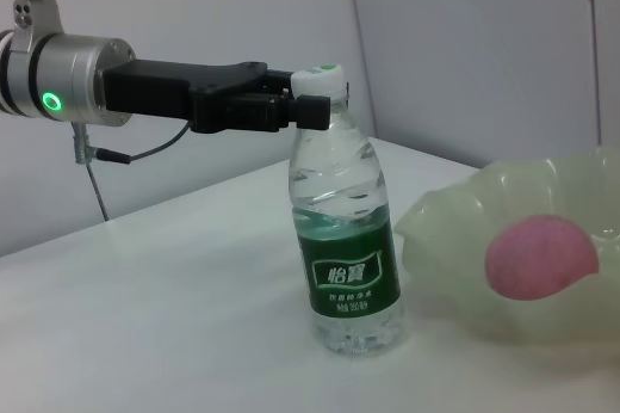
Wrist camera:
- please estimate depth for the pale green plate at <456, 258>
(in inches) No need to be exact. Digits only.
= 21
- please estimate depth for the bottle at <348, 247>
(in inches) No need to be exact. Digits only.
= 17
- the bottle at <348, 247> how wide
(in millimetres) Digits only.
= 58
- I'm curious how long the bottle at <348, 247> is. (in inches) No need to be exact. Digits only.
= 7
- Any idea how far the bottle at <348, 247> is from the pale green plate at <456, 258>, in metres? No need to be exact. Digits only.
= 0.13
